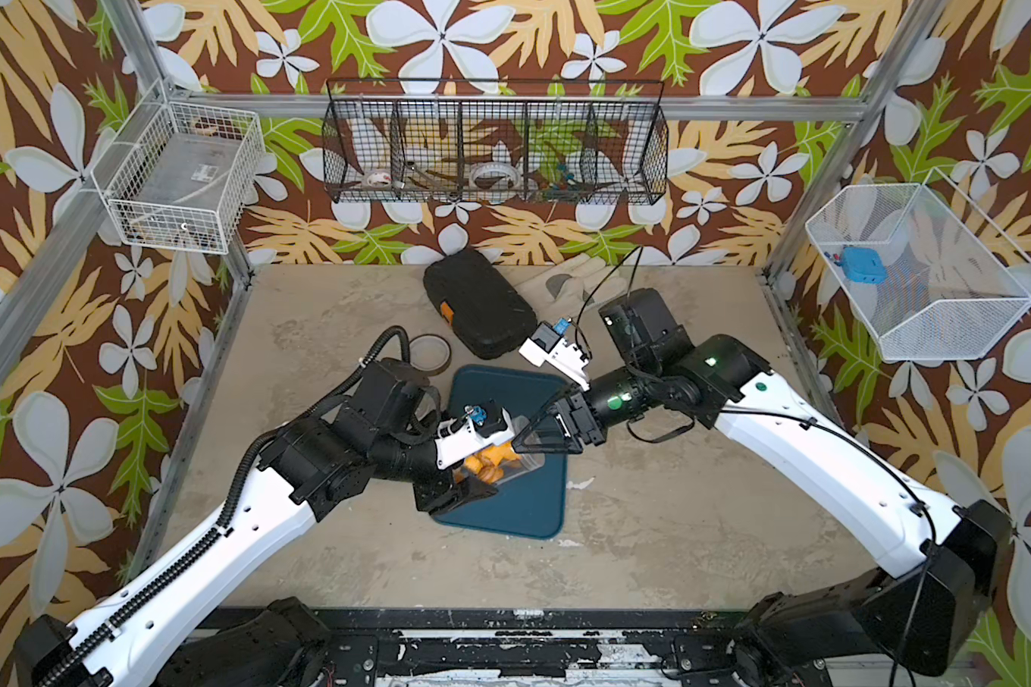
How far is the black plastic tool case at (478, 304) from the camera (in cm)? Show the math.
True span ≈ 17.3 cm
Endpoints: (446, 329), (511, 278)
Span in pixels = √((511 − 446)² + (329 − 278)²) = 83 px
Focal length ≈ 560 px
Depth = focal length × true span / span in pixels = 560 × 17.3 / 83 = 116.7 cm
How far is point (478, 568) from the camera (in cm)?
84.4
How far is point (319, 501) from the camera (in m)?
0.48
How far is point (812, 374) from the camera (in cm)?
112.6
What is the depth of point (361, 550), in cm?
85.7
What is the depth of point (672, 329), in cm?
58.6
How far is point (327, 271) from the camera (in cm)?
124.7
